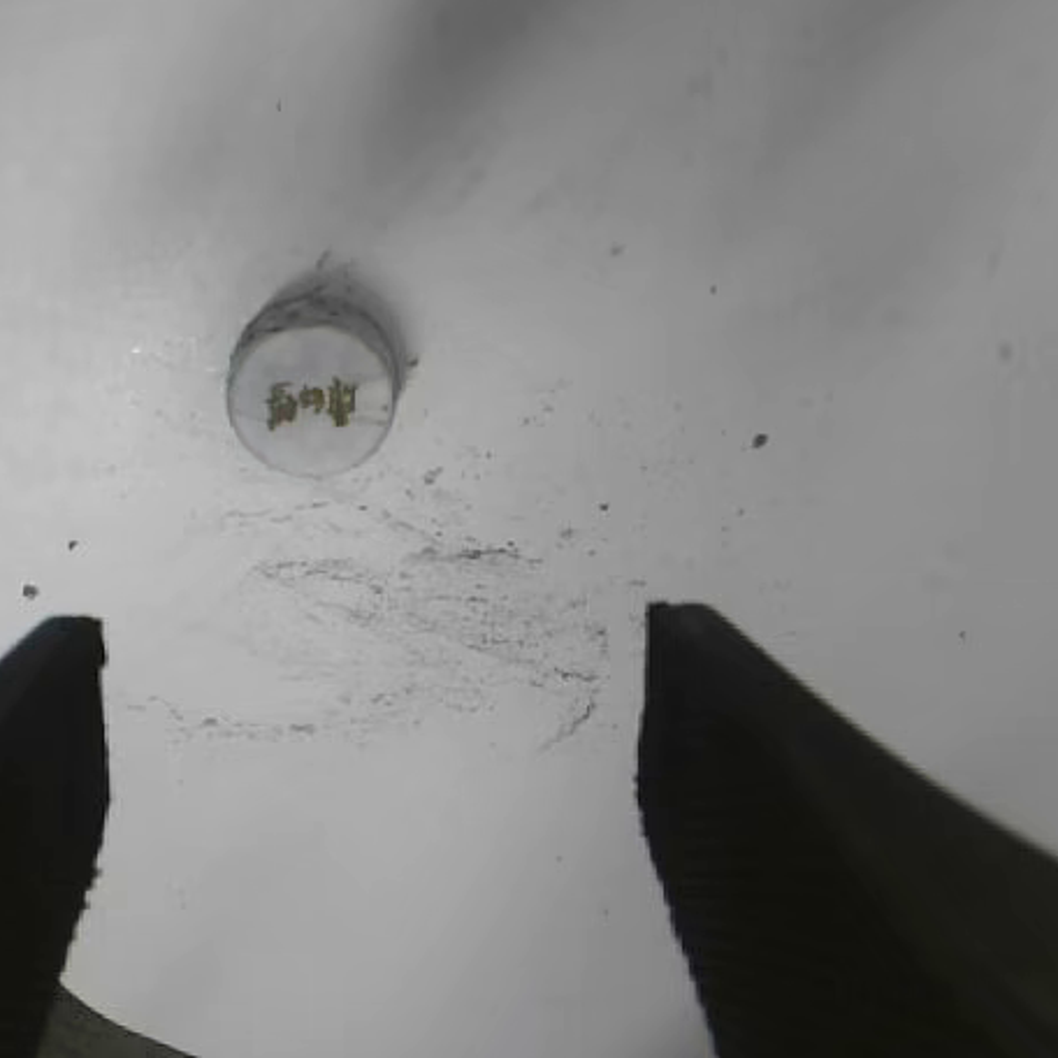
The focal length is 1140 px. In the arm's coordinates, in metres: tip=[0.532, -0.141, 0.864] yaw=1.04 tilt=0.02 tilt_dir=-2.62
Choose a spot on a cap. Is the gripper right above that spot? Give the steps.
Cap: at (314, 397)
Spot straight below the gripper: (382, 421)
Error right in the picture ≈ -0.012 m
Error up in the picture ≈ 0.005 m
Picture right, in the arm's axes = (cos(yaw), sin(yaw)) = (cos(1.04), sin(1.04)) = (0.506, 0.862)
Picture up, in the arm's axes = (-sin(yaw), cos(yaw)) = (-0.862, 0.506)
Move = error right × picture right + error up × picture up = -0.012 × (0.506, 0.862) + 0.005 × (-0.862, 0.506) = (-0.010, -0.008) m
Target = tip + move = (0.532, -0.141) + (-0.010, -0.008) = (0.522, -0.149) m
Length of the move = √((-0.010)² + (-0.008)²) = 0.013 m
Lined up (within 0.02 m)? 0.013 < 0.02, so yes
